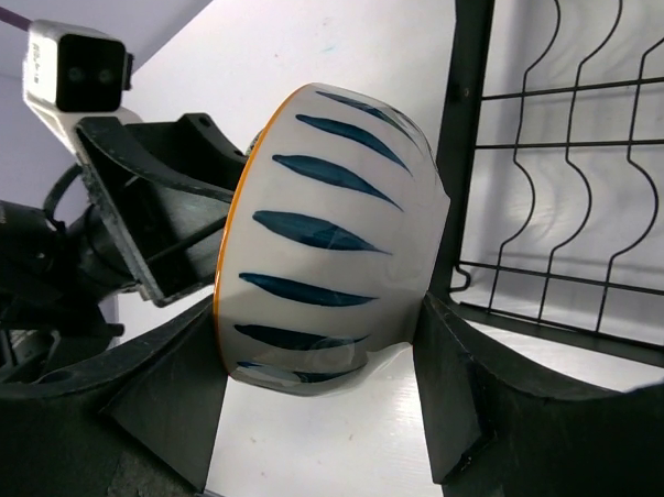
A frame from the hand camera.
Operator: Depth-wise, which is further back, pixel 104,427 or pixel 250,128?
Robot: Pixel 250,128 is farther.
Operator: how far between pixel 426,7 and pixel 25,184
[m]
Robot: It comes to 0.786 m.
Operator: How far back from the lens is pixel 494,24 in m?
Robot: 0.343 m.
Operator: Report the depth difference of pixel 267,102 with respect to pixel 426,7. [m]
Robot: 0.150 m behind.
Operator: From where this photo was taken, how far away is pixel 424,297 in m?
Robot: About 0.129 m from the camera.
Operator: Checking: how far is pixel 25,184 from my camera right now in m?
Robot: It's roughly 0.805 m from the lens.
